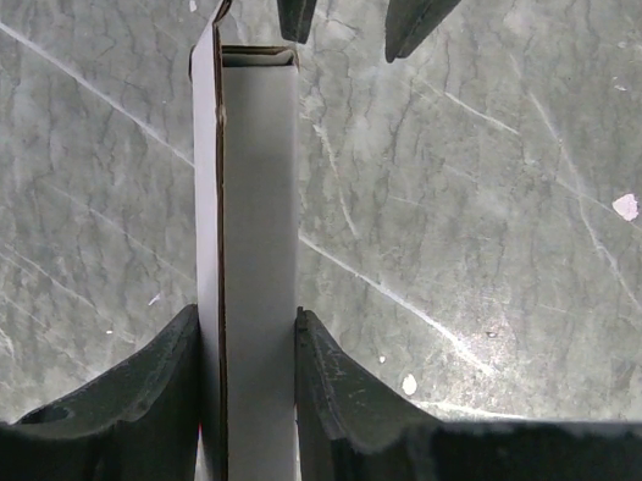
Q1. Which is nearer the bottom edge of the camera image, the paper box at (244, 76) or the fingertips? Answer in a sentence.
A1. The fingertips are closer to the bottom edge than the paper box at (244, 76).

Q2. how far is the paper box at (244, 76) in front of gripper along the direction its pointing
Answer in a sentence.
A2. Along where the gripper points, the separation between its tips and the paper box at (244, 76) is 32 mm.

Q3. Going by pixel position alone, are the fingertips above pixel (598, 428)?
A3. Yes.

